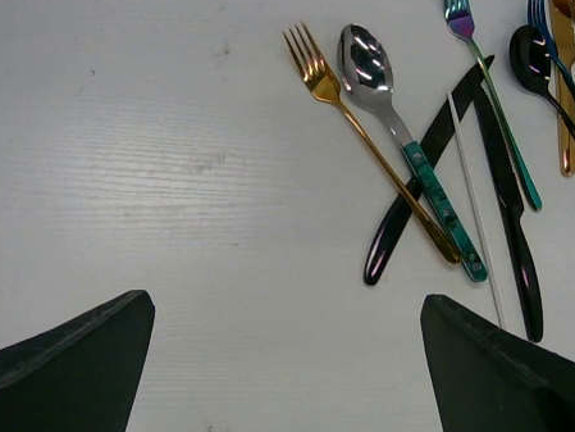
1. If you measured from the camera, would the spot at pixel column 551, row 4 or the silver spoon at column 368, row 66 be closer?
silver spoon at column 368, row 66
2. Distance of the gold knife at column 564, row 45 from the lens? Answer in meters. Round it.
0.42
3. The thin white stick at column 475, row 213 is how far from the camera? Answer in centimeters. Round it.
38
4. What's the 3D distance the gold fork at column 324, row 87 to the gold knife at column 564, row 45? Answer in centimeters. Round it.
21
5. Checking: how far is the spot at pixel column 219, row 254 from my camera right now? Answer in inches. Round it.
14
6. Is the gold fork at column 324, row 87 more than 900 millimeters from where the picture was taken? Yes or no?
no
